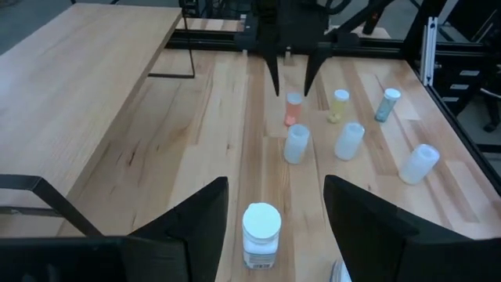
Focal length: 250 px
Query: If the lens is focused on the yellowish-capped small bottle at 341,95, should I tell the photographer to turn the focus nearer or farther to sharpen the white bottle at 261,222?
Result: Nearer.
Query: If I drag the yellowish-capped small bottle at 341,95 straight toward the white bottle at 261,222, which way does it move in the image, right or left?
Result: Left.
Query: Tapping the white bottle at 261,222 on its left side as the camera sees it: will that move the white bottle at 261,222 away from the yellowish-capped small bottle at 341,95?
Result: No.
